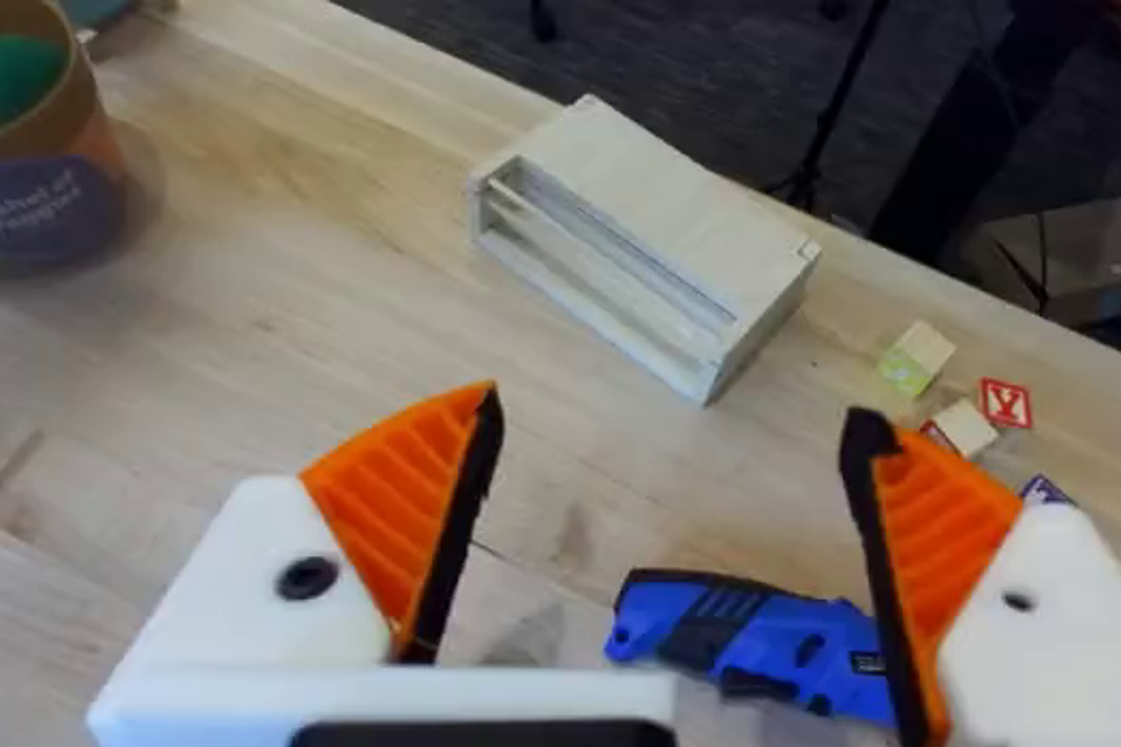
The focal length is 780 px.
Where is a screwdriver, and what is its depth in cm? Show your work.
Location: (754, 638)
Edges: (747, 699), (770, 586)
Apparent size = √((770 − 747)² + (699 − 586)²) = 115 px
Real size ≈ 5.3 cm
Depth = focal length × real size / apparent size = 780 × 5.3 / 115 = 35.9 cm
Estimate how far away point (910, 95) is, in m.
2.208
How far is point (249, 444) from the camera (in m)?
0.397
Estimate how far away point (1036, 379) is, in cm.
51.2
